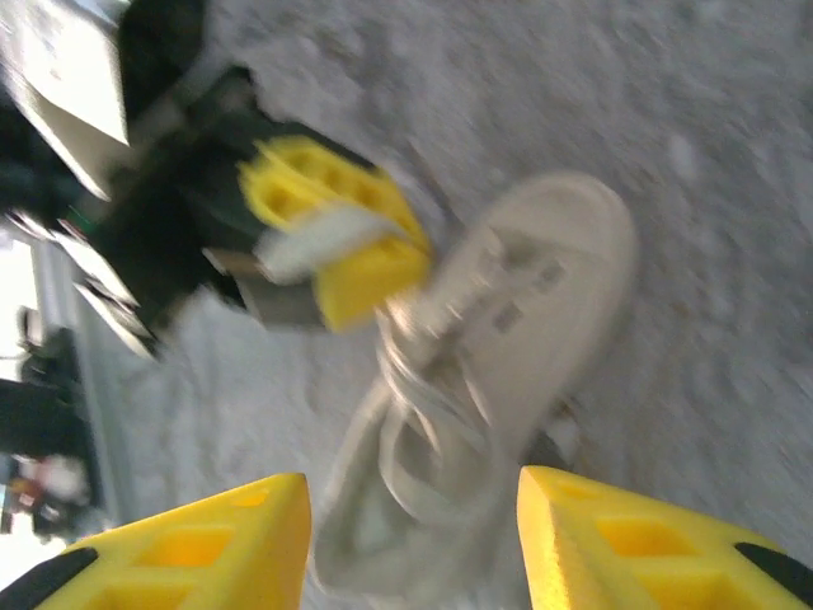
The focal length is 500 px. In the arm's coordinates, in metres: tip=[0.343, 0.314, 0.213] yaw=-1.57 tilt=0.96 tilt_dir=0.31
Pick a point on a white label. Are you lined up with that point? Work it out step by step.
White label: at (65, 65)
Where the gripper would land, going straight down: (565, 523)
Error right in the picture ≈ -0.070 m
Error up in the picture ≈ 0.100 m
Picture right, in the arm's axes = (cos(yaw), sin(yaw)) = (cos(-1.57), sin(-1.57)) = (0.001, -1.000)
Picture up, in the arm's axes = (-sin(yaw), cos(yaw)) = (1.000, 0.001)
Move = error right * picture right + error up * picture up = -0.070 * (0.001, -1.000) + 0.100 * (1.000, 0.001) = (0.100, 0.070) m
Target = tip + move = (0.343, 0.314) + (0.100, 0.070) = (0.443, 0.384) m
Length of the move = sqrt(0.100^2 + 0.070^2) = 0.122 m
Lined up (within 0.02 m)? 0.122 >= 0.02, so no
